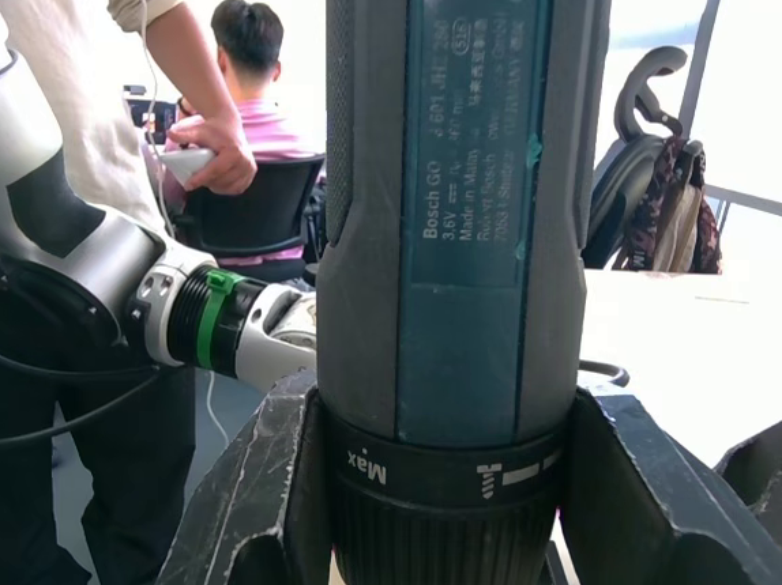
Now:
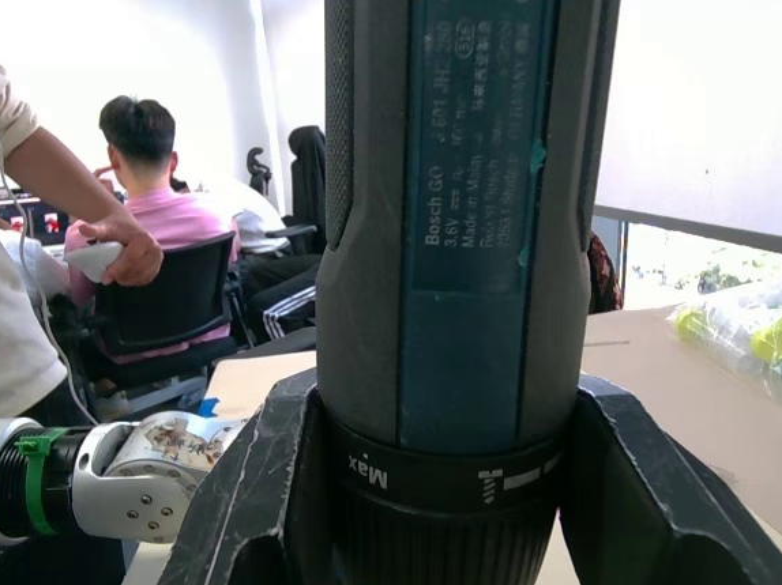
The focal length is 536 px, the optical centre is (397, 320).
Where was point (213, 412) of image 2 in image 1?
hidden
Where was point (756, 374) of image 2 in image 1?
out of view
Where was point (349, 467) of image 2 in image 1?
on the gripper
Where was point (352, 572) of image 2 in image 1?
on the gripper
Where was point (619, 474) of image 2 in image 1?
on the gripper
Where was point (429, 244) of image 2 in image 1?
moved
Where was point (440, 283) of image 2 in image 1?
moved
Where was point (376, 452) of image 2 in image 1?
on the gripper
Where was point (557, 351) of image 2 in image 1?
on the gripper
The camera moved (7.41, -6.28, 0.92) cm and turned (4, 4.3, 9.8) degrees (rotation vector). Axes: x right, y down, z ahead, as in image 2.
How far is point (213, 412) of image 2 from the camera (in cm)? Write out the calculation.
Same point in image 1: hidden, so can't triangulate
Depth by eye ≈ 52.4 cm
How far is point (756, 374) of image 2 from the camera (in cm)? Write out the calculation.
Same point in image 1: out of view, so can't triangulate
Depth by eye ≈ 47.2 cm
